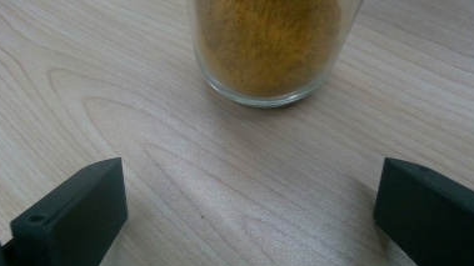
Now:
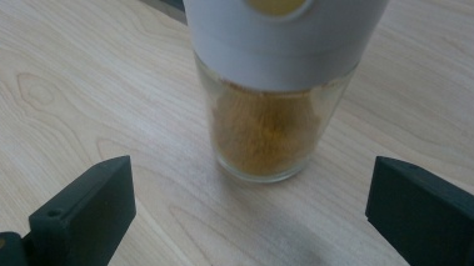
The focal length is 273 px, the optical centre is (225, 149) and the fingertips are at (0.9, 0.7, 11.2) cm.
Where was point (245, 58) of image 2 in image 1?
out of view
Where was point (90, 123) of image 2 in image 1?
[40, 51]
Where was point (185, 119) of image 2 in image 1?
[163, 42]
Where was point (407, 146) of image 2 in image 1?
[447, 64]
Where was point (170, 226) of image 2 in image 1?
[145, 169]
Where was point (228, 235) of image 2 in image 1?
[223, 177]
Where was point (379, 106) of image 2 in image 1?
[408, 20]
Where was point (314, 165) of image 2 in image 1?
[331, 88]
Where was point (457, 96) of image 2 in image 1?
out of view
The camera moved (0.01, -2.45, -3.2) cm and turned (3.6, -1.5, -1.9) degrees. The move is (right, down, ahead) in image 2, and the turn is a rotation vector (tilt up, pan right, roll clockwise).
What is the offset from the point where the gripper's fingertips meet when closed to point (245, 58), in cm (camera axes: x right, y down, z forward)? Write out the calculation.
In image 1: out of view, so can't triangulate
Estimated depth ≈ 7.7 cm
Right of the camera = (x - centre x) * depth / focal length = (245 - 225) * 7.7 / 273 = 0.6 cm
Down from the camera = (y - centre y) * depth / focal length = (58 - 149) * 7.7 / 273 = -2.6 cm
From the fingertips = (right, down, depth) - fingertips = (0.6, -2.6, 7.7) - (0.9, 0.7, 11.2) = (-0.3, -3.3, -3.5) cm
Between the fingers? no
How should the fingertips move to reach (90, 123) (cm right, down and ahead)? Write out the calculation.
In image 1: (40, 51)
Lens distortion: small
With the camera's turn undone = (40, 51) rotated by (-3.6, 1.5, 1.9) degrees = (57, 66)
Disparity in y = 66 - 123 = -57 px
Pixels from centre = 66 - 149 = -83 px
Depth = (focal length * move down - pixels from centre * move ahead) / disparity = (273 * (-2.45) - (-83) * (-3.2)) / (-57) = (-668.85 - 265.6) / (-57) = -934.45 / (-57) = 16.4 cm
Right of the camera = (x - centre x) * depth / focal length = (90 - 225) * 16.4 / 273 = -8.1 cm
Down from the camera = (y - centre y) * depth / focal length = (123 - 149) * 16.4 / 273 = -1.6 cm
From the fingertips = (right, down, depth) - fingertips = (-8.1, -1.6, 16.4) - (0.9, 0.7, 11.2) = (-9.0, -2.3, 5.2) cm
Between the fingers? no
